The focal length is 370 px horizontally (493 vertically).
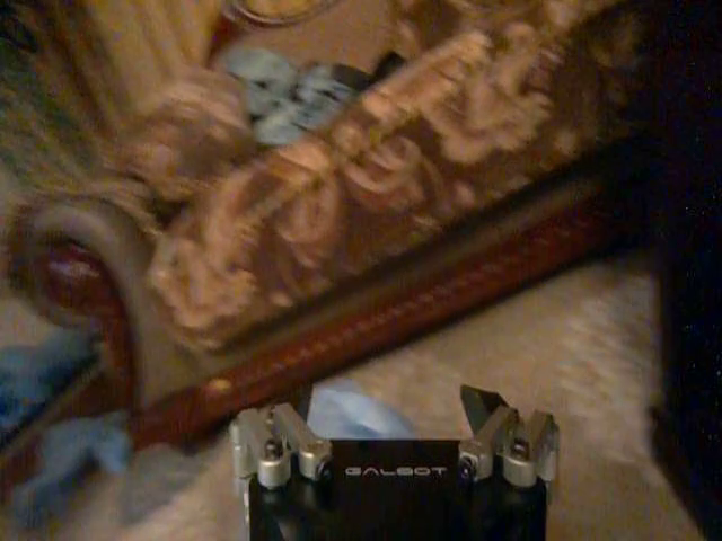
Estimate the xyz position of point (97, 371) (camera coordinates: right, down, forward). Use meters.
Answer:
(-1.007, 0.264, 1.375)

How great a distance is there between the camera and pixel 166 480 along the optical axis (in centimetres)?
101.7

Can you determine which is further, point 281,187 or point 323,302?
point 323,302

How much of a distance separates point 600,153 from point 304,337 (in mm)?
710

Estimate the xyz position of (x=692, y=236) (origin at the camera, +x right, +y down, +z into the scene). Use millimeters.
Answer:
(352, -34, 390)

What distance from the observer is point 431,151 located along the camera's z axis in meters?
0.659

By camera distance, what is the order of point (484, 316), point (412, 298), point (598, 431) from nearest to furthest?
point (598, 431) < point (412, 298) < point (484, 316)

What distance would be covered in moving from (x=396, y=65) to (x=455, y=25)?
0.651ft

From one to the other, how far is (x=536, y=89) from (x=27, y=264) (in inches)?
42.66

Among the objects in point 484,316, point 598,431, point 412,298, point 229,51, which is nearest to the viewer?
point 598,431

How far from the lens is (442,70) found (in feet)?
2.172

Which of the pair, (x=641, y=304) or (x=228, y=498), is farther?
(x=228, y=498)

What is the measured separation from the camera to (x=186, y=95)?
972 mm

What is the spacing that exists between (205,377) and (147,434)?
0.226m

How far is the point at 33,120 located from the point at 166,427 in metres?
1.459

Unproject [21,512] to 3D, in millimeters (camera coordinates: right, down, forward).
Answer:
(-1038, 533, 1112)

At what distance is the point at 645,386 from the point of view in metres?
0.624

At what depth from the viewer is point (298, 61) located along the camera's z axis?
4.702ft

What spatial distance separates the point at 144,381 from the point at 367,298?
59.5 centimetres

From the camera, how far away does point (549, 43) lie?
61.3 centimetres

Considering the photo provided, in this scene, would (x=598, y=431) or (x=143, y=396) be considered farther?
(x=143, y=396)

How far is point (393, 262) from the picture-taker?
32.29 inches

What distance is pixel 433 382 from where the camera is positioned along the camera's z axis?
84.3cm
